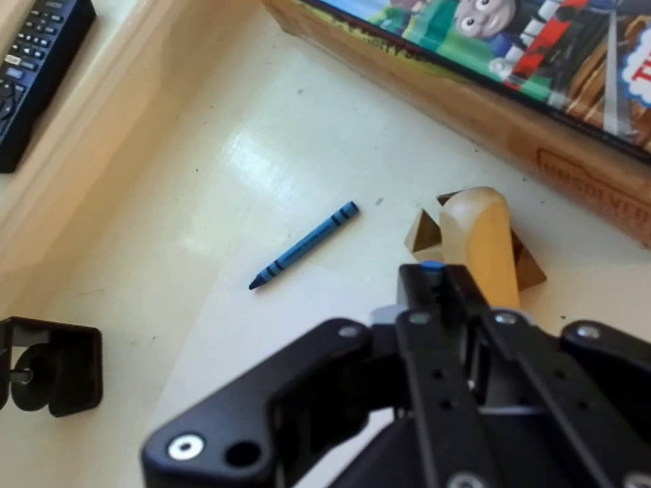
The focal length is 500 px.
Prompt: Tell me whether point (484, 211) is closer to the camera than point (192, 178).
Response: yes

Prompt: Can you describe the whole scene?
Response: A black gripper reaches in from the bottom of the view over a pale surface, close to a light wooden piece with darker angular wooden pieces around it. A blue crayon lies near a white sheet of paper, and a colorful box with a cartoon train sits at the top right. Part of a black remote control shows at the top left, and a black bracket-like object is at the left edge.

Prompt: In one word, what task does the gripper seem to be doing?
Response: Grasping

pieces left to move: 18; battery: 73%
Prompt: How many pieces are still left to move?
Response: 18 pieces

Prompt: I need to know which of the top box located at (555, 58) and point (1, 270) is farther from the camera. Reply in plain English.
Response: That's point (1, 270).

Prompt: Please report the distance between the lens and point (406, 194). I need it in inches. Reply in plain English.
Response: Point (406, 194) sits about 11.5 inches away.

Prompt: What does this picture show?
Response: A black robot gripper is over a pale surface with a blue crayon, a sheet of white paper, some wooden pieces and puzzle-style boxes nearby.

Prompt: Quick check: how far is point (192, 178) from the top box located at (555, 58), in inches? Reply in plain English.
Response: My estimate is 10.0 inches.

